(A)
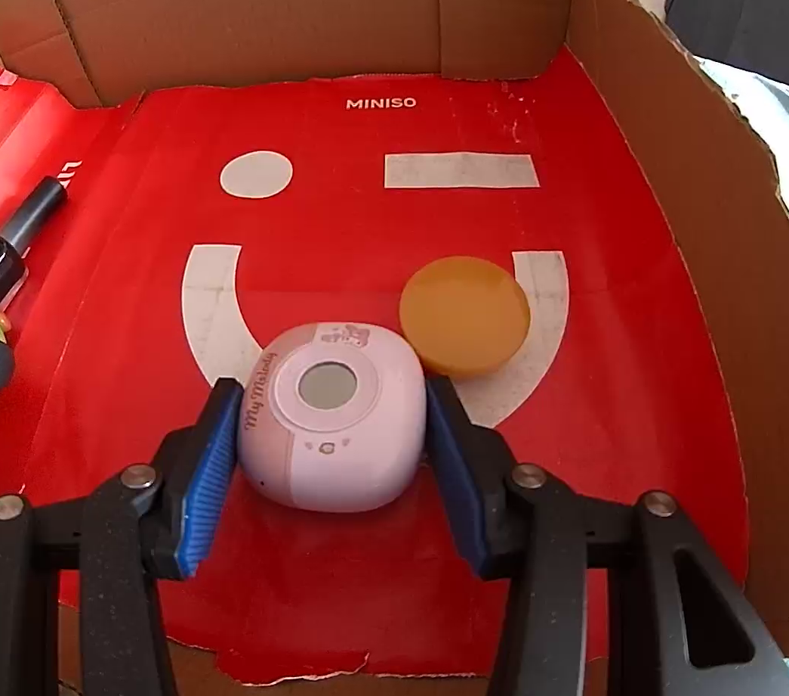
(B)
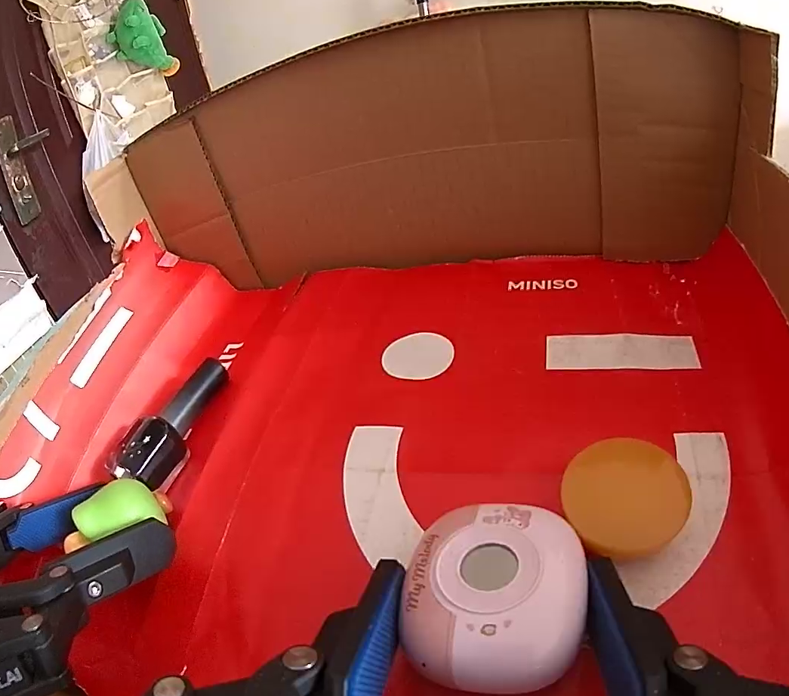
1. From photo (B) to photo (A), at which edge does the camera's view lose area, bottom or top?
top
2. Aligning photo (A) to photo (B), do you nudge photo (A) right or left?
right
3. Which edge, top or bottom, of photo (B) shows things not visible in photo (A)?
top
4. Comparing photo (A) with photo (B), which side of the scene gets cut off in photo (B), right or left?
right
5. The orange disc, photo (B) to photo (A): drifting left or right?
left
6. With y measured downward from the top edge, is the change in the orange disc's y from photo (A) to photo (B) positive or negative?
positive
